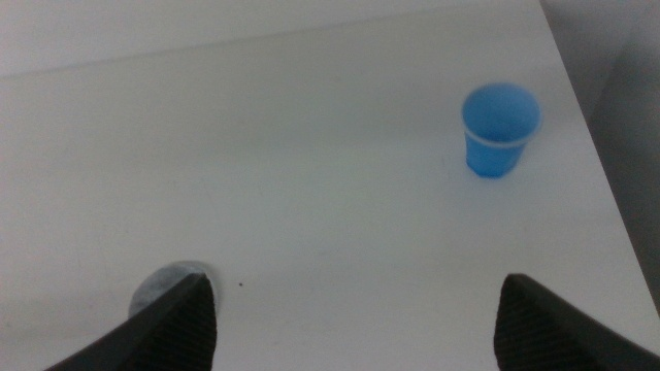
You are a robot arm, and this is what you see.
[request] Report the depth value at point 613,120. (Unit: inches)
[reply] 28.1
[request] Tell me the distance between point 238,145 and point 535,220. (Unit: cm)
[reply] 33.0
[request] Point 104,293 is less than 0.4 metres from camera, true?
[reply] No
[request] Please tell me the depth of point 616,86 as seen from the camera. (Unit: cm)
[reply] 69.0
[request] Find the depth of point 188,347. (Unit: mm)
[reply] 101
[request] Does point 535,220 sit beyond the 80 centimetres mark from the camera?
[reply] No
